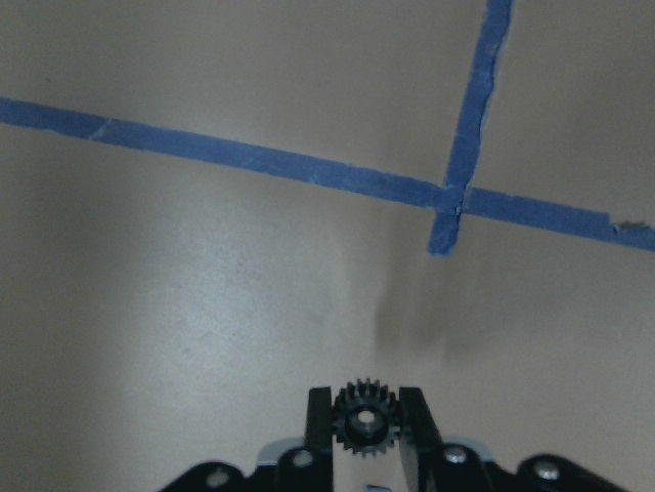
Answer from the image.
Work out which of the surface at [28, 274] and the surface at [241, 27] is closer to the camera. surface at [241, 27]
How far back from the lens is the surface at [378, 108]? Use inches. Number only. 6.9
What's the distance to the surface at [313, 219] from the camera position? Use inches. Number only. 7.3
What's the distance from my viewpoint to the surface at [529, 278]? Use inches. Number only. 7.0
